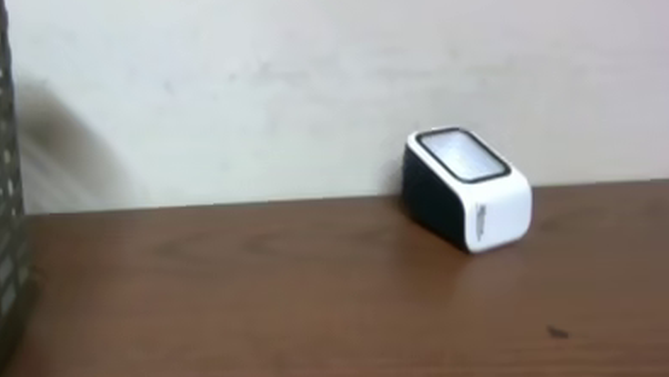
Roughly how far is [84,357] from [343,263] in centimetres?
24.0

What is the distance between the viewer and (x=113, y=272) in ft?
1.574

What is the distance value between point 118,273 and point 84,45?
0.762 feet

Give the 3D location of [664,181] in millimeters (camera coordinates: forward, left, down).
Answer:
(736, -407, -7)

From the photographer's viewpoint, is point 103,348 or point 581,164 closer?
point 103,348

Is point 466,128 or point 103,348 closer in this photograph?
point 103,348

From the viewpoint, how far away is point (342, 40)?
59.0 centimetres

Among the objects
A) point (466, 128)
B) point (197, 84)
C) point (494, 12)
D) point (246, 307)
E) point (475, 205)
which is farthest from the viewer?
point (466, 128)

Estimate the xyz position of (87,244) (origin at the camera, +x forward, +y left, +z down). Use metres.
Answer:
(0.524, 0.245, 0.056)

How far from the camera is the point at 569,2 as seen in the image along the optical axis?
0.629 metres

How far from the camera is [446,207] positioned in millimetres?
544

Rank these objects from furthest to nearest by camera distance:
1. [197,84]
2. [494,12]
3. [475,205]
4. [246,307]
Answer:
[494,12] → [197,84] → [475,205] → [246,307]

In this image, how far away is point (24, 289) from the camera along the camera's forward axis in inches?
15.15

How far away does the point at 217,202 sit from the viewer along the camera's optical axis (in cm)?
62.6

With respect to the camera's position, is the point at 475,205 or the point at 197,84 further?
the point at 197,84

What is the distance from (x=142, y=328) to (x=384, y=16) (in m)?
0.391

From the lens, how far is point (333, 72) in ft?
1.972

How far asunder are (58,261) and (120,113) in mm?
168

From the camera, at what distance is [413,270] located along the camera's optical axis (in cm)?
50.9

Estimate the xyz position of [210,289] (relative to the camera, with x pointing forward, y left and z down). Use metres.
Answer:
(0.464, 0.107, 0.086)

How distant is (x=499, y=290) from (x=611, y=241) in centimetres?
16.8

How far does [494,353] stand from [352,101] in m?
0.315

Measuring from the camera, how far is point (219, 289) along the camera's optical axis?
1.526ft
